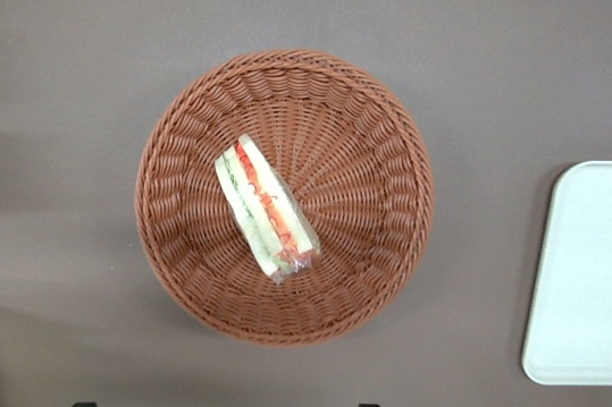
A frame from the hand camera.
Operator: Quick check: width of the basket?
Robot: 28.7 centimeters
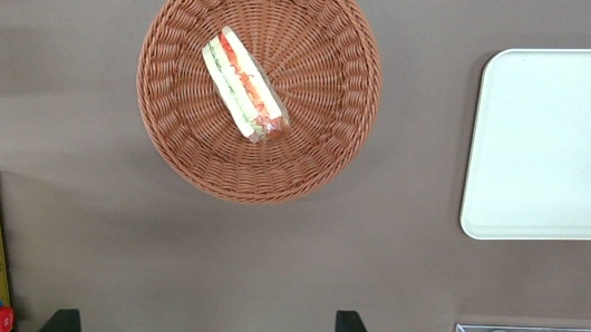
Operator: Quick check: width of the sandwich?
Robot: 5.3 centimeters
